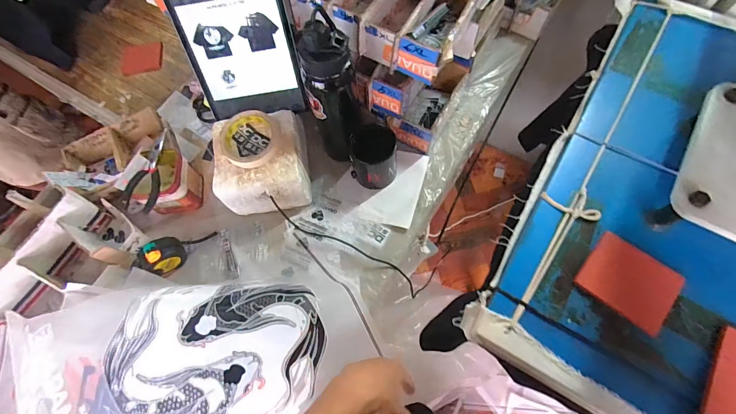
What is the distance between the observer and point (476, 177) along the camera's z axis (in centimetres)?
145.2

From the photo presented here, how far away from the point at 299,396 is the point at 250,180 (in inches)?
12.86

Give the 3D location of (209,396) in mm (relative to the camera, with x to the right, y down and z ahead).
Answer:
(-213, 255, 489)

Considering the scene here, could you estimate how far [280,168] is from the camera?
573 millimetres

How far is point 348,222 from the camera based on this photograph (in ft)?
2.132

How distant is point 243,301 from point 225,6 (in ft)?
1.409

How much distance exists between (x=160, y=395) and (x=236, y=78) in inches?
18.58

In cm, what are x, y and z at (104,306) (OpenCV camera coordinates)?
(-37.5, 14.1, 51.6)

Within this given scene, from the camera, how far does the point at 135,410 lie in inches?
18.66

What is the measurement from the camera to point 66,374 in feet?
1.594

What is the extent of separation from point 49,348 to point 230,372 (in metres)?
0.249

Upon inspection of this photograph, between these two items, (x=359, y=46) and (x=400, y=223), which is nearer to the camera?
(x=359, y=46)

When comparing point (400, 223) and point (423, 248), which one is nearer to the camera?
point (400, 223)

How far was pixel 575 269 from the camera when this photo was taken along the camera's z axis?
42.2 centimetres

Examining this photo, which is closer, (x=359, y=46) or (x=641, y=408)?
(x=641, y=408)

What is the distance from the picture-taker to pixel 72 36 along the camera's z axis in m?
0.884

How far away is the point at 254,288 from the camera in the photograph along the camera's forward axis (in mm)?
563

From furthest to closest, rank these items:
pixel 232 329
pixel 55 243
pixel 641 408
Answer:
1. pixel 55 243
2. pixel 232 329
3. pixel 641 408

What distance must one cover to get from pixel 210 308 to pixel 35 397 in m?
0.242

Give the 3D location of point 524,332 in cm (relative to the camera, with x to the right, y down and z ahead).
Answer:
(17.1, 13.7, 39.8)

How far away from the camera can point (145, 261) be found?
1.954 ft

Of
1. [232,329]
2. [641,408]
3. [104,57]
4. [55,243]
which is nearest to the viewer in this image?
[641,408]

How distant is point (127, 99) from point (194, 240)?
418mm
